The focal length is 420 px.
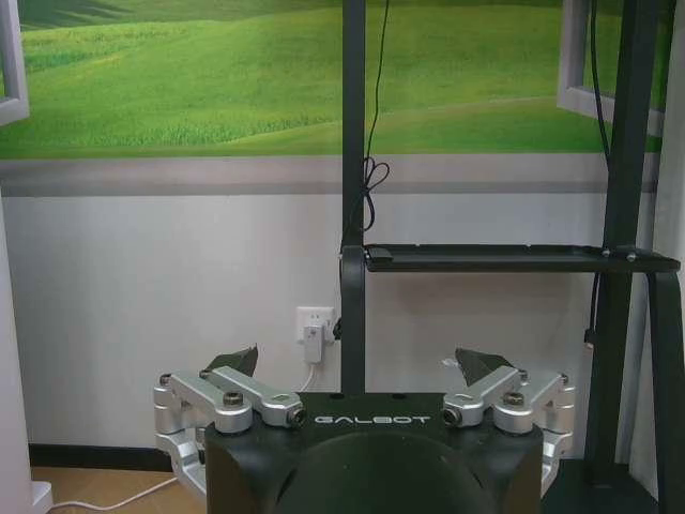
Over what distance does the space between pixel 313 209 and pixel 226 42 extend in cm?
40.4

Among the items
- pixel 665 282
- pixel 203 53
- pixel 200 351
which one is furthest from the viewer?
pixel 200 351

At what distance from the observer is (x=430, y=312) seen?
3.142 feet

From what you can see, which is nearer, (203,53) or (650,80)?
(650,80)

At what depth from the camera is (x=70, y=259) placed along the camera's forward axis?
989mm

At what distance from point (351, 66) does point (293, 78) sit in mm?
192

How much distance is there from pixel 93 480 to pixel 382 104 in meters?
1.124

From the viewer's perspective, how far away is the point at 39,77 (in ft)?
3.049

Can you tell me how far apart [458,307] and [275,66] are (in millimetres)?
669

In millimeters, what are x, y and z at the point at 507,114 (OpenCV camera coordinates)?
(362, -311, 885)

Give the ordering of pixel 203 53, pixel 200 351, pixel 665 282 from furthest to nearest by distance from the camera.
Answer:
pixel 200 351
pixel 203 53
pixel 665 282

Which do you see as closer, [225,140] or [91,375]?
[225,140]

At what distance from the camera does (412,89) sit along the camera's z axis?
0.889 metres

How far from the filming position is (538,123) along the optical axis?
885 millimetres

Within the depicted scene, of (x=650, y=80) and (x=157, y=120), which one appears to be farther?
(x=157, y=120)

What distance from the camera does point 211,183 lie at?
94.4 centimetres

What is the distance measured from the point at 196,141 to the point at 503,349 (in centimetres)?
84.0

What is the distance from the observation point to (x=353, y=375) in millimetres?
689

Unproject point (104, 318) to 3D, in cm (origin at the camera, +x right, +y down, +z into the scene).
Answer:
(-56.5, 14.2, 100.8)

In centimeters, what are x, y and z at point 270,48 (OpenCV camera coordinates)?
(-14.5, -45.4, 89.4)

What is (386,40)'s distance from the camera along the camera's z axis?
2.876 ft

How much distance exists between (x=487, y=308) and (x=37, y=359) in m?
1.098

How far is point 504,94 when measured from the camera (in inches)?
34.64
